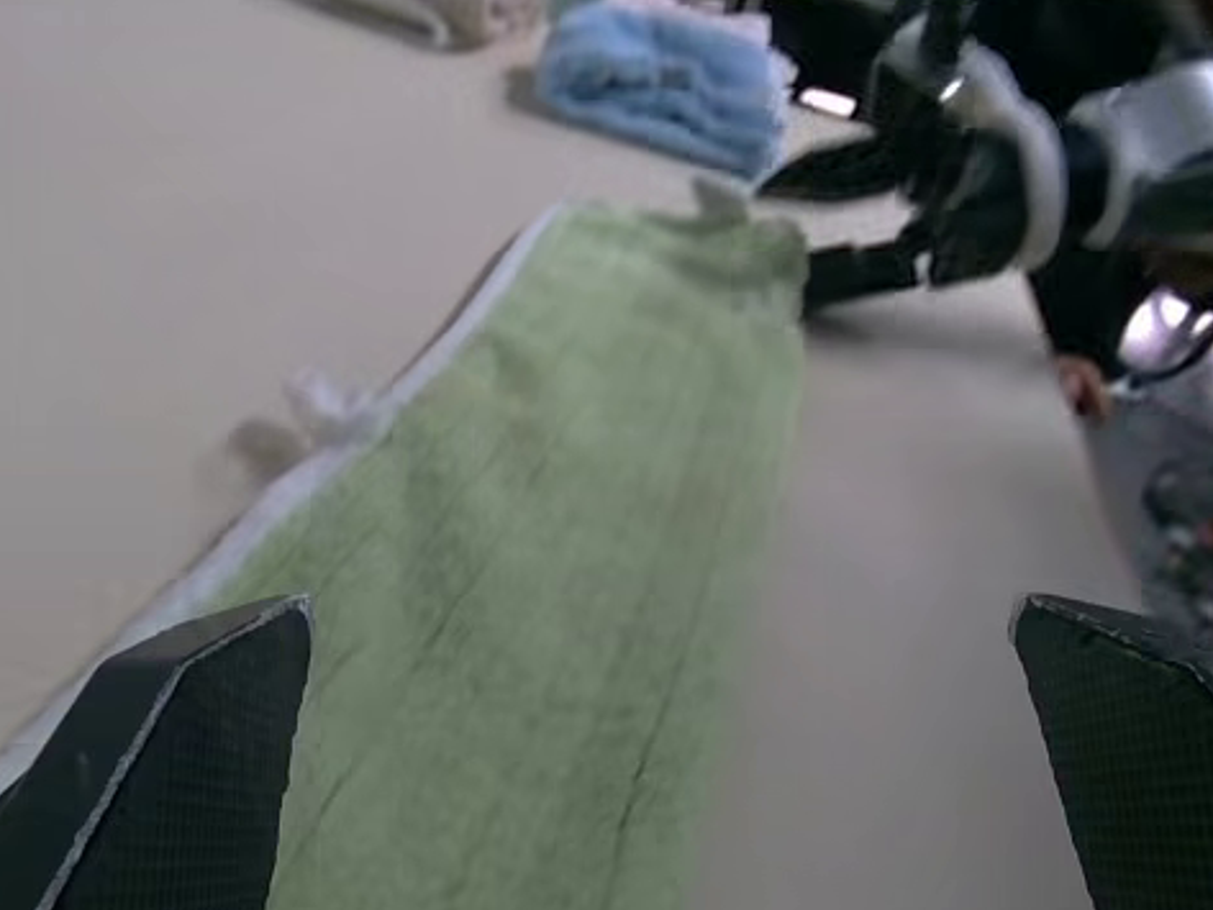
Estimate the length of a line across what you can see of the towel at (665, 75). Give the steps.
Physical span ≈ 14.7 cm
Edges: (549, 38), (786, 115)
Span in pixels = sqrt((786 - 549)^2 + (115 - 38)^2) = 249 px
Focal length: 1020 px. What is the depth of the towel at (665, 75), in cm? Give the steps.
Depth = focal length * physical span / span in pixels = 1020 * 14.7 / 249 = 60.2 cm
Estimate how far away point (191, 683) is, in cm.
7.4
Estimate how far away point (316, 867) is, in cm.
16.1
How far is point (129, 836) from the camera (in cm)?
6.4
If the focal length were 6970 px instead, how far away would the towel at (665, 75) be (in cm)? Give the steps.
Depth = focal length * physical span / span in pixels = 6970 * 14.7 / 249 = 411.5 cm
